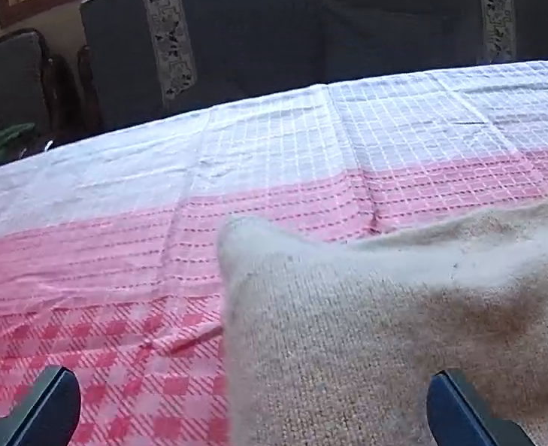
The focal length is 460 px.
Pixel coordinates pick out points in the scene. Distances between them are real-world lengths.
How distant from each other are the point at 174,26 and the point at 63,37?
0.480 meters

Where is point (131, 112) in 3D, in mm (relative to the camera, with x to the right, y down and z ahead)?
(-448, -354, 1390)

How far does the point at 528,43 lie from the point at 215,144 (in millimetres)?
1276

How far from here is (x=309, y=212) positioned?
34.2 centimetres

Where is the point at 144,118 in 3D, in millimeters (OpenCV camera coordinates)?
(-406, -333, 1397)

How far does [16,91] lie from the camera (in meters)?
1.346

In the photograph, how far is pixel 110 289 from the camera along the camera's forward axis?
303mm

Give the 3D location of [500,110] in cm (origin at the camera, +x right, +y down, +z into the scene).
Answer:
(25.1, -12.6, 45.8)

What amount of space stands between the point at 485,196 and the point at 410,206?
5.9 centimetres

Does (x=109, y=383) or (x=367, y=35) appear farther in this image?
(x=367, y=35)

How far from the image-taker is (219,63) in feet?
4.374

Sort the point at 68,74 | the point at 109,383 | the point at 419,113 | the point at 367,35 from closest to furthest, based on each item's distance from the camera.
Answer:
the point at 109,383, the point at 419,113, the point at 367,35, the point at 68,74

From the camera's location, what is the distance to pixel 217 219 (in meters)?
0.358

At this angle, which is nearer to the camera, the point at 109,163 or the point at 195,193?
the point at 195,193

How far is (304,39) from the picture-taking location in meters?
1.284

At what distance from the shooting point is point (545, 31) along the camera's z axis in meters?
1.242

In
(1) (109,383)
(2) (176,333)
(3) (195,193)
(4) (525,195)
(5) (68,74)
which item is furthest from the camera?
(5) (68,74)

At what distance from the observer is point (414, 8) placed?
122.8 cm

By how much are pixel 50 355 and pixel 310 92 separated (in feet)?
1.536

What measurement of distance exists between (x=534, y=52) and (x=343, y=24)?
0.656 metres

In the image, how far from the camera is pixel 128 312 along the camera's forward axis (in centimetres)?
27.9

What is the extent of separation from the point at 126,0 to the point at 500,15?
117.1 centimetres

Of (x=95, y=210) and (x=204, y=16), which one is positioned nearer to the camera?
(x=95, y=210)
